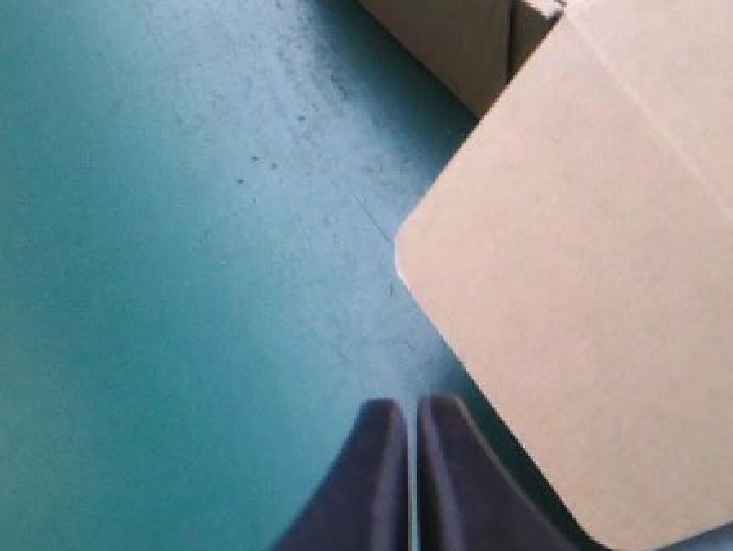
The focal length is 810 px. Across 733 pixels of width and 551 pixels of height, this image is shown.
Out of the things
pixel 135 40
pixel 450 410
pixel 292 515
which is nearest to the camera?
pixel 450 410

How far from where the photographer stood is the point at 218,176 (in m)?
0.37

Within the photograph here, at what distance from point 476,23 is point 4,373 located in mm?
234

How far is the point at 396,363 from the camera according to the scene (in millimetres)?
320

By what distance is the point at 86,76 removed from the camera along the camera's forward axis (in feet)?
1.34

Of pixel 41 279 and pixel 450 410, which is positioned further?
pixel 41 279

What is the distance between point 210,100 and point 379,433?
1.033ft

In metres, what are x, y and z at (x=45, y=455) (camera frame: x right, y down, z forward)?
(-0.123, 0.069, 0.322)

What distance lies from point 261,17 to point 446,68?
0.11 metres

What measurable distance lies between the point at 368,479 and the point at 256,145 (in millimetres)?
300

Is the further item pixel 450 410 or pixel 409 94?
pixel 409 94

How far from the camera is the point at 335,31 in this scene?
401 millimetres

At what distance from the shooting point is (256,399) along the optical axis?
321mm

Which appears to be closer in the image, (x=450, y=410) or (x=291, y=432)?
(x=450, y=410)

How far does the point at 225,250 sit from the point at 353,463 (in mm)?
265

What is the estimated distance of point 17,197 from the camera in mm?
379

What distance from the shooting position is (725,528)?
277 mm

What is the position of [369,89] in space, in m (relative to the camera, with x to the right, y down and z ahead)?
(0.002, -0.089, 0.382)

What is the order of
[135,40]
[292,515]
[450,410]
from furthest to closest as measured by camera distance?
[135,40], [292,515], [450,410]

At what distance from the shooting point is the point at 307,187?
36.2 centimetres

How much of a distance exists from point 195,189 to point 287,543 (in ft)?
0.99

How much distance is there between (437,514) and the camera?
3.45 inches

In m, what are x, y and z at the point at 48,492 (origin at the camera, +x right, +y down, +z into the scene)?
(-0.119, 0.081, 0.315)
